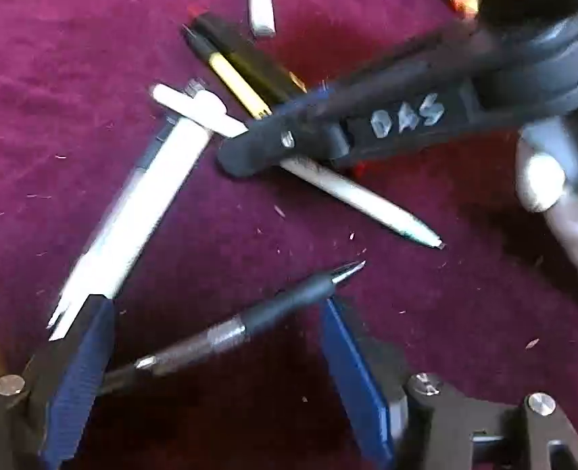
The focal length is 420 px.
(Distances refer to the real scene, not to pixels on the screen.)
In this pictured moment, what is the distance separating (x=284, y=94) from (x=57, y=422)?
0.171 meters

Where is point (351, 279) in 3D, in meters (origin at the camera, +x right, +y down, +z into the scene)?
(0.026, 0.018, 0.169)

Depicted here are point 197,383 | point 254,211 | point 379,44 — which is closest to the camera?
point 197,383

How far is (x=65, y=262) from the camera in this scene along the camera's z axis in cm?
16.9

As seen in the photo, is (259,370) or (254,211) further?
(254,211)

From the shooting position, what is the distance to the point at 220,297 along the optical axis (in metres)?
0.165

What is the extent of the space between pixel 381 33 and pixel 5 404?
0.257 meters

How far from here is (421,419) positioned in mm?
78

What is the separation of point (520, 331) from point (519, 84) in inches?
4.63

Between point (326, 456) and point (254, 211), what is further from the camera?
point (254, 211)

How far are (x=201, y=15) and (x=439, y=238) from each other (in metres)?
0.183

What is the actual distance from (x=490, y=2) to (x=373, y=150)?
0.183 feet

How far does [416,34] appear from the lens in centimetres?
23.2

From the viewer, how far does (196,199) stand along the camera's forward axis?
0.183 m

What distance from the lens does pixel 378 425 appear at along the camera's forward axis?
0.254ft

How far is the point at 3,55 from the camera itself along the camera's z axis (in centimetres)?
23.1

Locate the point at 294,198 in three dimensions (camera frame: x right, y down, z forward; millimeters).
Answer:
(2, -16, 184)

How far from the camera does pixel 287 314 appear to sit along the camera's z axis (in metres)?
0.163

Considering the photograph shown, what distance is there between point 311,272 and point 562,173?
10.8 cm

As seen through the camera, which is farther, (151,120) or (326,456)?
(151,120)

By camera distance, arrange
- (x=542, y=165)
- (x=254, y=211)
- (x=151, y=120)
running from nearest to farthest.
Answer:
(x=542, y=165) → (x=254, y=211) → (x=151, y=120)

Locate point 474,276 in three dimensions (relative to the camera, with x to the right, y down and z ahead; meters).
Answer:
(0.082, 0.019, 0.170)

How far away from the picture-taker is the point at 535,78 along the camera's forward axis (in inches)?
3.18
